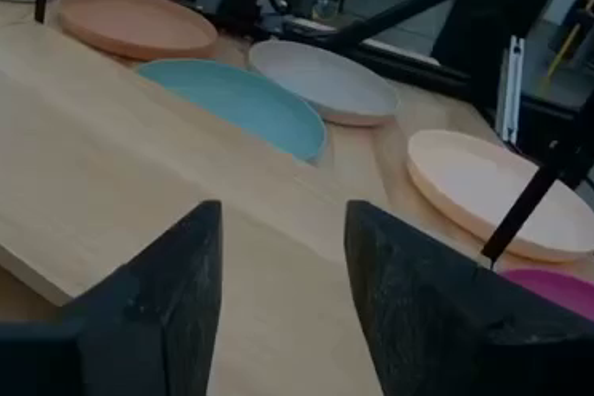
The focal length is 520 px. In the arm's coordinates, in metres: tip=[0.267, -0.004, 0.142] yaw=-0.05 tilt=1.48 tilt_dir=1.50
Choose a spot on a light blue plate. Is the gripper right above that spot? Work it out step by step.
Light blue plate: pixel (221, 87)
Spot straight below the gripper: below the picture
Offset right in the picture ≈ -0.003 m
Offset up in the picture ≈ 0.420 m
Picture right, in the arm's axes = (cos(yaw), sin(yaw)) = (cos(-0.05), sin(-0.05)) = (0.999, -0.050)
Picture up, in the arm's axes = (-sin(yaw), cos(yaw)) = (0.050, 0.999)
Move = offset right * picture right + offset up * picture up = -0.003 * (0.999, -0.050) + 0.420 * (0.050, 0.999) = (0.018, 0.420) m
Goal = tip + move = (0.267, -0.004) + (0.018, 0.420) = (0.285, 0.416) m
Distance to move = sqrt(0.018^2 + 0.420^2) = 0.420 m
Lined up (within 0.02 m)? 0.420 >= 0.02, so no
